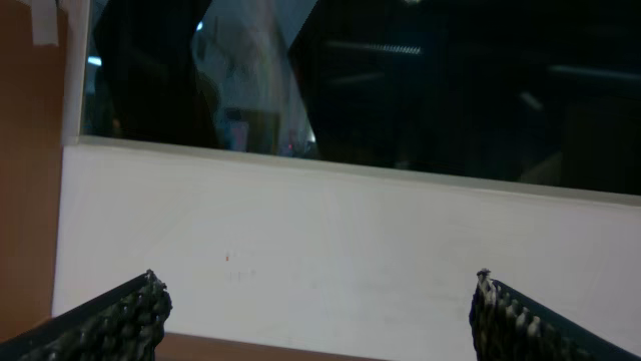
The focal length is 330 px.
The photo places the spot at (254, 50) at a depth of 62.7 cm.
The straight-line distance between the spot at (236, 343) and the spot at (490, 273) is 51.1 cm.
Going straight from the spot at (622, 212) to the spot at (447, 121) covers 38.2 cm.
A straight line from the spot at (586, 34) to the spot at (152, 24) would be 82.3 cm long.
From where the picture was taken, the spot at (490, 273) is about 62.9 cm away.
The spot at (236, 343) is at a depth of 62.8 cm.
